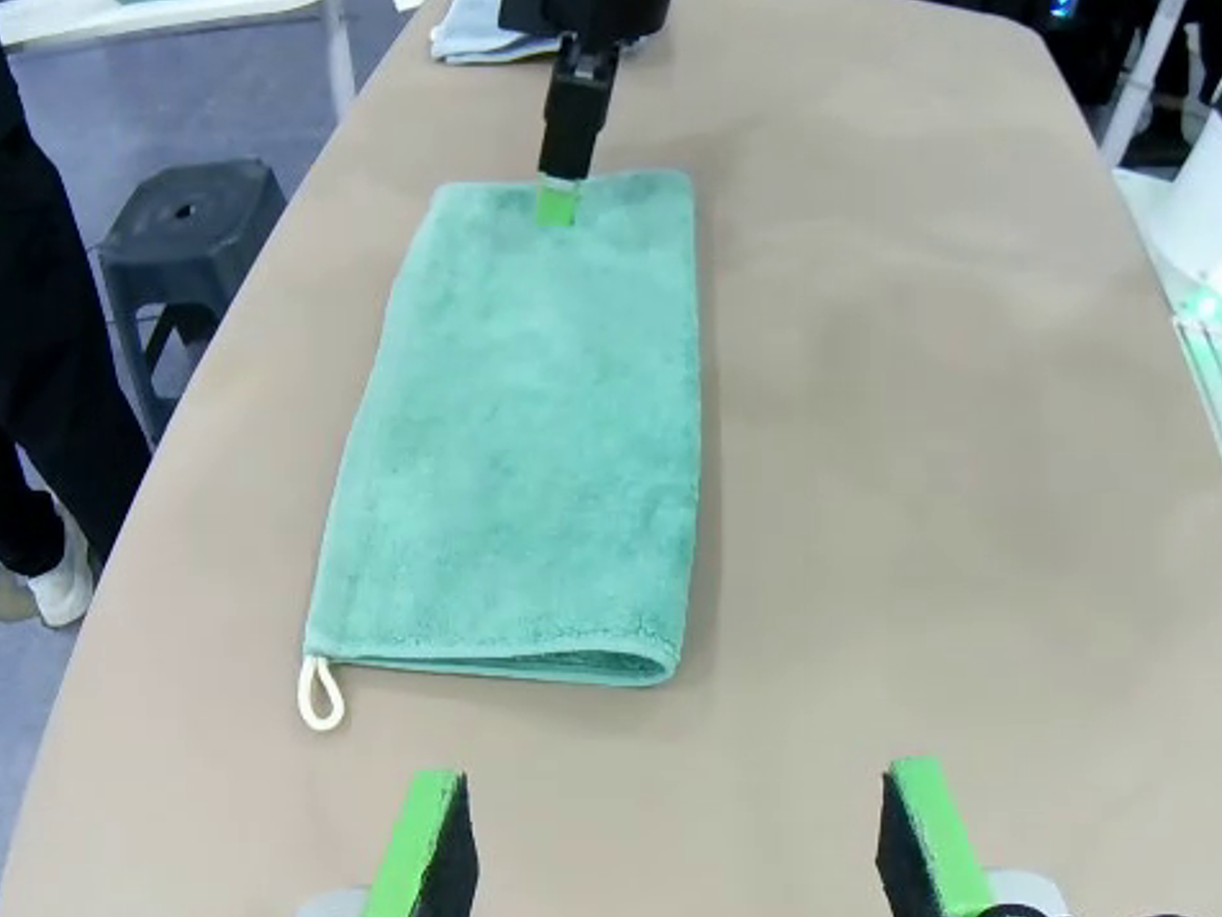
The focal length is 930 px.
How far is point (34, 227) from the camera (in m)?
0.72
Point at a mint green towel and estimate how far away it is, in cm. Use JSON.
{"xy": [512, 522], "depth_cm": 43.1}
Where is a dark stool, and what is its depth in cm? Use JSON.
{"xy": [186, 237], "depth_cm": 123.7}
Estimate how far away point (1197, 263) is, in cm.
77.8
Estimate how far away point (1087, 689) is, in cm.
40.4
